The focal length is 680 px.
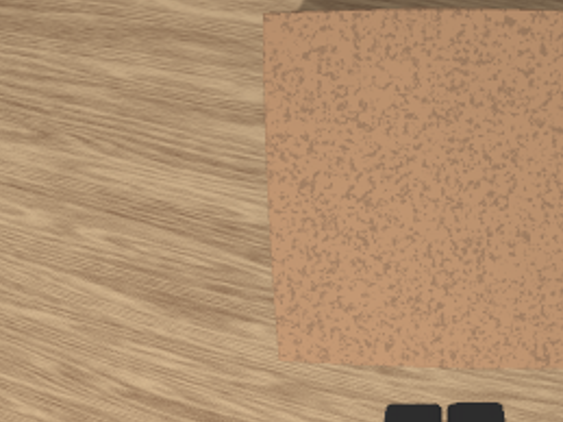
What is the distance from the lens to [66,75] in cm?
39.6

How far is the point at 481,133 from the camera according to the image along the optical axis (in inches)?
11.27

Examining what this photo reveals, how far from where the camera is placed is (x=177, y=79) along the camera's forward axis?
377mm

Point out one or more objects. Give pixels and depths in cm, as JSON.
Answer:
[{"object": "box", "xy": [438, 185], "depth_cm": 29.6}]

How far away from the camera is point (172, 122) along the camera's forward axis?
383mm

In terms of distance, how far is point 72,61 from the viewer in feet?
1.291
